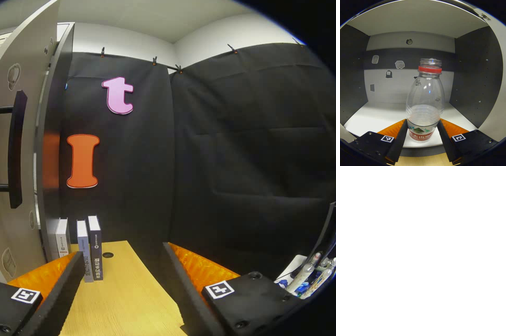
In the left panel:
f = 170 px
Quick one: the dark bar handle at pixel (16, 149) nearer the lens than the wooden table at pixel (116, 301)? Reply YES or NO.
YES.

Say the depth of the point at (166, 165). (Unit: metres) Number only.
1.158

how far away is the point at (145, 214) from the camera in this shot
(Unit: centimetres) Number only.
107.7

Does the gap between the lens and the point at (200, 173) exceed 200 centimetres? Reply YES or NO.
NO.

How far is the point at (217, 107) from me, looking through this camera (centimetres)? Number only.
103.1

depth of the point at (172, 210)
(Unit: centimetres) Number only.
120.8

